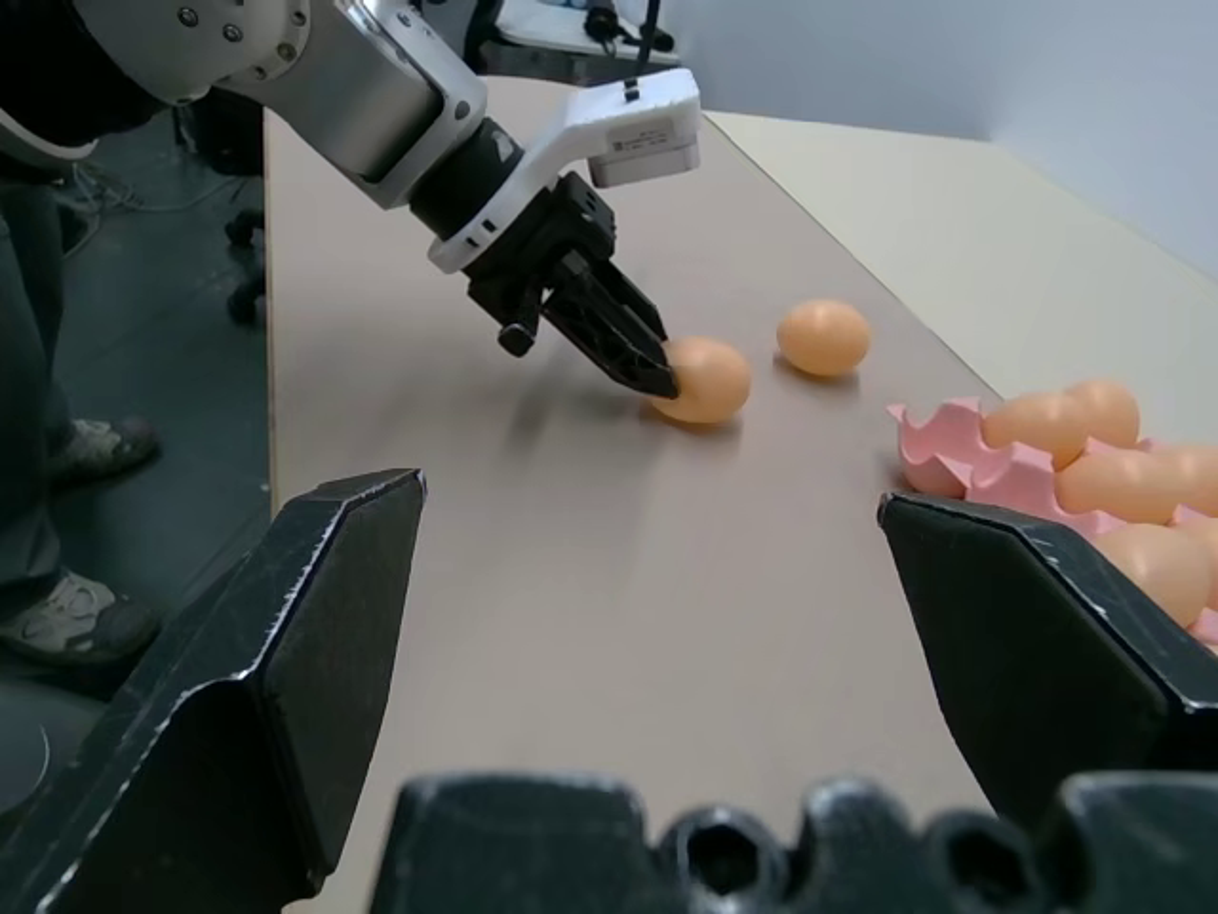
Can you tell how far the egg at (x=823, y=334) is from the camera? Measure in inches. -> 15.2
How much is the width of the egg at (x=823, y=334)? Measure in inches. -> 1.9
